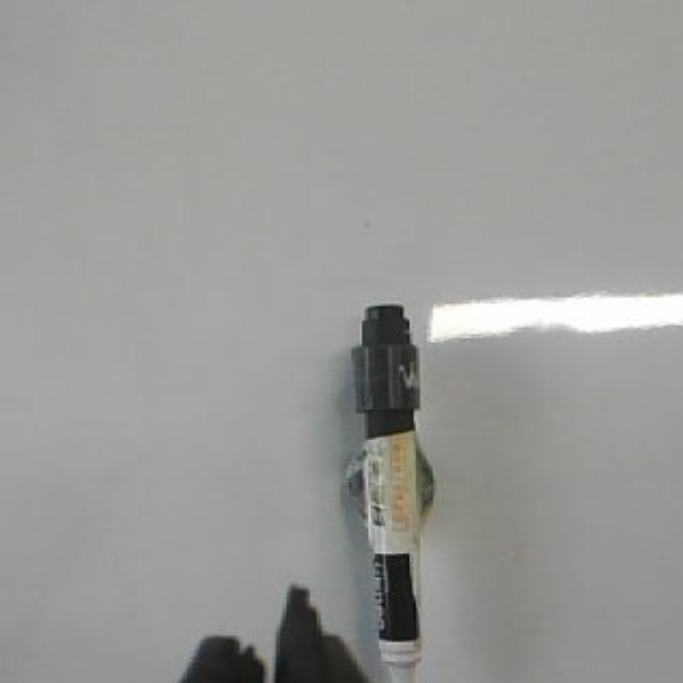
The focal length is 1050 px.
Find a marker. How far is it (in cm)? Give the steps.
Pixel: (388, 356)
Endpoints: (364, 518), (420, 514)
Size in pixels = sqrt((420 - 364)^2 + (518 - 514)^2) = 56 px
True size ≈ 1.8 cm
Distance from the camera = focal length * true size / size in pixels = 1050 * 1.8 / 56 = 33.8 cm
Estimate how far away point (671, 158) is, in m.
0.35
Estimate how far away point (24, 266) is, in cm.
37.0
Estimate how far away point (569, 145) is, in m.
0.35
